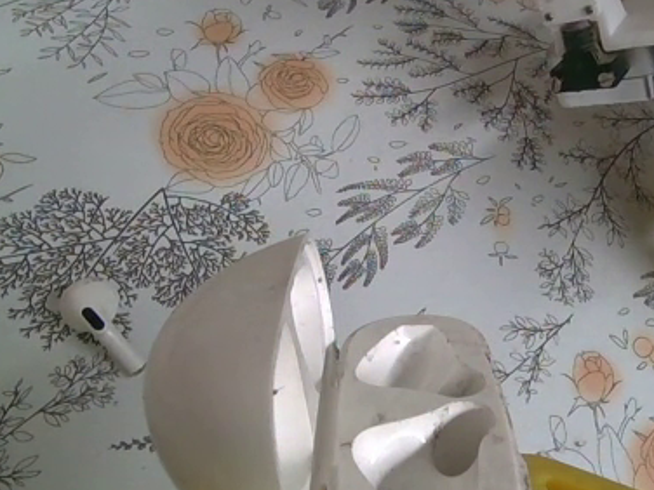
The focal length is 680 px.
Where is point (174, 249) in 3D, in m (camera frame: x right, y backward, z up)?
(-0.049, -0.232, -0.001)

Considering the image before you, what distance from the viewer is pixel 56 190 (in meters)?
0.236

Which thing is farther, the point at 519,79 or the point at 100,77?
the point at 519,79

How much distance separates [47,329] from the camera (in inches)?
8.39

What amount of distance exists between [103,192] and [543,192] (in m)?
0.164

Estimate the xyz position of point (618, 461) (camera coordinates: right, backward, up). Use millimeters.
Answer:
(97, -215, -73)

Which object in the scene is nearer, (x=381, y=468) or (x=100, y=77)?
(x=381, y=468)

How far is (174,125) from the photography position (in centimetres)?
25.6

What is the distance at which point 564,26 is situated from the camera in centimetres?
21.6

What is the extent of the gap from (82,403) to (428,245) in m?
0.123

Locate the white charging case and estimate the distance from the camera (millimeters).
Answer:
(421,476), 69 millimeters

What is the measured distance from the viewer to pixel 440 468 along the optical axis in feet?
0.244

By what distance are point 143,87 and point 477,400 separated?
0.219 meters

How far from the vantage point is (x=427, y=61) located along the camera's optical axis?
0.293 m

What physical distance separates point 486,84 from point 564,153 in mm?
46

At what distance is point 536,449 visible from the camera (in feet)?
0.702

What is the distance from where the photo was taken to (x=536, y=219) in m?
0.260
